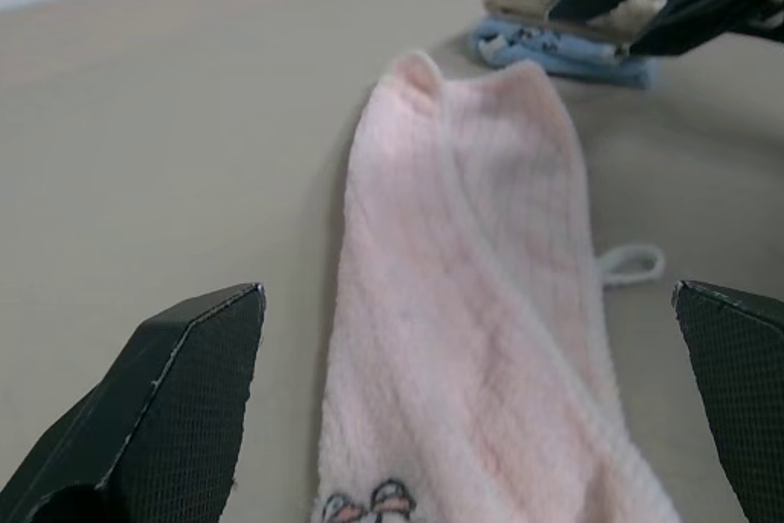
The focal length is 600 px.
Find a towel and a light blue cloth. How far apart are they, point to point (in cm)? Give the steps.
Towel: at (487, 485), depth ≈ 20.0 cm
Light blue cloth: at (501, 43), depth ≈ 54.3 cm
Offset in the image plane ≈ 27.4 cm
Depth offset = 54.3 - 20.0 = 34.3 cm
Distance = √(offset in the image plane² + depth offset²) = √(27.4² + 34.3²) = 43.9 cm
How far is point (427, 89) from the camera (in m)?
0.473
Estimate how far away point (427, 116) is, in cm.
43.8
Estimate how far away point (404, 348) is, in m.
0.238
